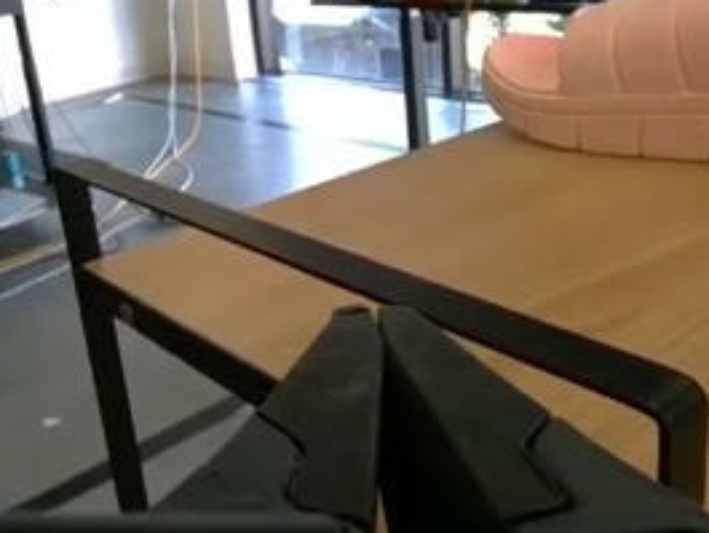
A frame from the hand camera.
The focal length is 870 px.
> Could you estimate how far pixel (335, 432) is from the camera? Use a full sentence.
From where the picture was taken, pixel (335, 432) is about 0.07 meters away.
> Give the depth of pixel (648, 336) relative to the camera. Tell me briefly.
Pixel (648, 336) has a depth from the camera of 0.20 meters.
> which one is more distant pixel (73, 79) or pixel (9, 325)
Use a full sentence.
Measured from the camera, the farther of pixel (73, 79) and pixel (9, 325) is pixel (73, 79).
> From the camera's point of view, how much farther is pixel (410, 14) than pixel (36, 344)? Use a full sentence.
In this image, pixel (410, 14) is behind pixel (36, 344) by roughly 0.51 meters.
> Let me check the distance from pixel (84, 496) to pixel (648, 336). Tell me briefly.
From pixel (84, 496) to pixel (648, 336) it is 1.53 meters.
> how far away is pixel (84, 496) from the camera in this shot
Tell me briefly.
Judging by eye, pixel (84, 496) is 1.57 meters from the camera.
